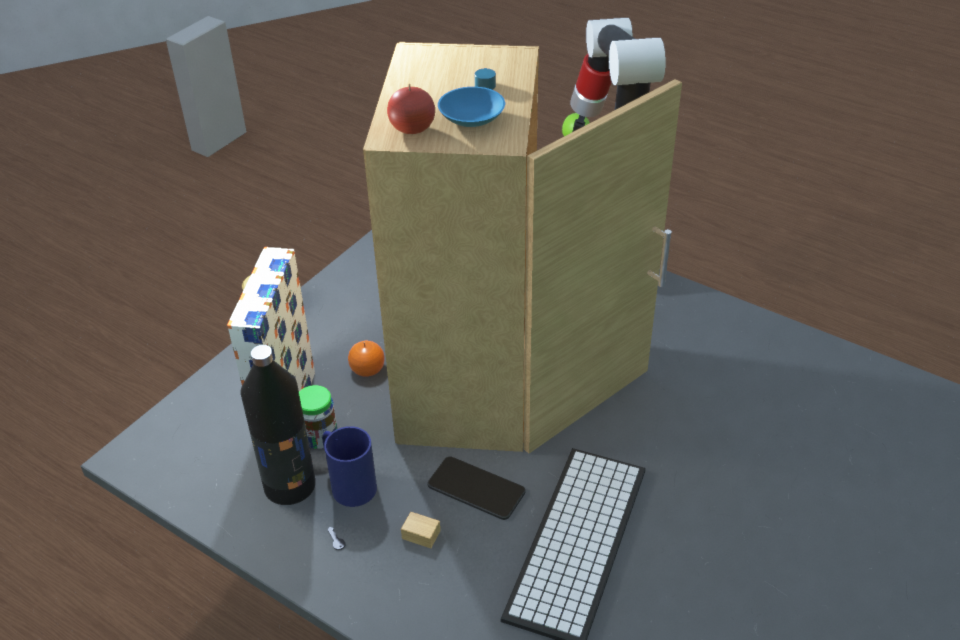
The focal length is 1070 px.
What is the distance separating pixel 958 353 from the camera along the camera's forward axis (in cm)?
311.3

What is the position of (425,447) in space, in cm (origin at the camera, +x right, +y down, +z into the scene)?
(-9.5, 22.3, 187.8)

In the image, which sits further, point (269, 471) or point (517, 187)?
point (269, 471)

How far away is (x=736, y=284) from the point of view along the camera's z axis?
3.36 metres

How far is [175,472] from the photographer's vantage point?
1.85m

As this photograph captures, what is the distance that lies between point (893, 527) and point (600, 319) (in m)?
0.58

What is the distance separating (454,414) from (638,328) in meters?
0.36

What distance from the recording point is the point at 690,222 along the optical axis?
11.819 feet

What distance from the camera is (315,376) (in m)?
2.01

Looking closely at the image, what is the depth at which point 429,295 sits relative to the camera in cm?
164.5

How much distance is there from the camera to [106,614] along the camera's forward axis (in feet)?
8.27

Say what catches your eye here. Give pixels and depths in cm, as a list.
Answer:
- jar (317, 414): 182.1 cm
- bowl (471, 106): 155.2 cm

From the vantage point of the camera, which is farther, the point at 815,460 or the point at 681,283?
the point at 681,283

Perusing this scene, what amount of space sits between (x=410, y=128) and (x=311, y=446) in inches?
25.76

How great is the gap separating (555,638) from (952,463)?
0.77m

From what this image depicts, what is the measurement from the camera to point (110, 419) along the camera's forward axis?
2983 millimetres

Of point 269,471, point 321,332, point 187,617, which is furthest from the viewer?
point 187,617

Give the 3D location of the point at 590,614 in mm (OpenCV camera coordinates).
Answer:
(165, 441, 1609)
